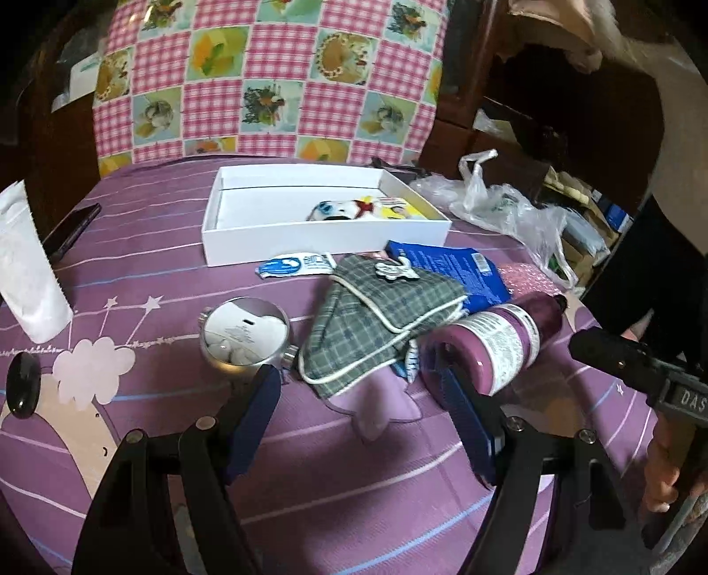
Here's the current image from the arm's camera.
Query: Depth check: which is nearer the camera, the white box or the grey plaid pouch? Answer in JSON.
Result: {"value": "grey plaid pouch"}
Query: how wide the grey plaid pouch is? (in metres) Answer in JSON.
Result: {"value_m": 0.076}
